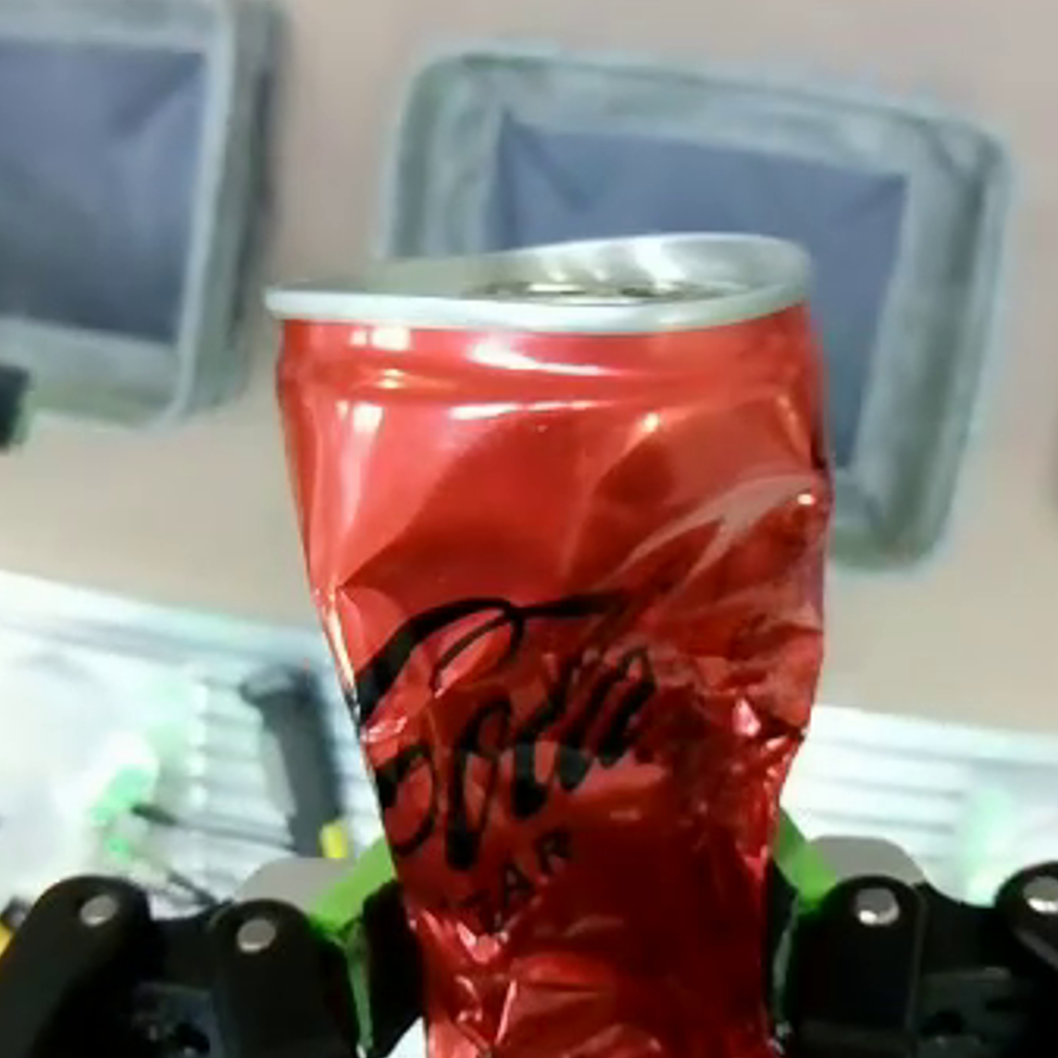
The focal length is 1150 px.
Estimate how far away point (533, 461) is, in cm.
9.7
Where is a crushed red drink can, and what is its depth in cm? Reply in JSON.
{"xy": [561, 464], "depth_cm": 9.7}
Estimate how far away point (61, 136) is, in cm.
58.8
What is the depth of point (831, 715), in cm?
78.6
